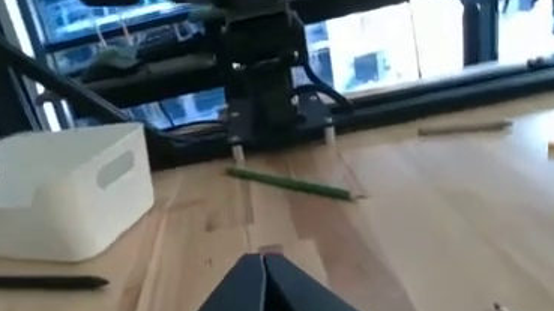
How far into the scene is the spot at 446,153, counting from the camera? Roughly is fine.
483 millimetres
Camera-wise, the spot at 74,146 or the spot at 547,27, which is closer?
the spot at 74,146
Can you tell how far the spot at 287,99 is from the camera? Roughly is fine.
579 millimetres
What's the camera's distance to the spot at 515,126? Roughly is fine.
517 millimetres
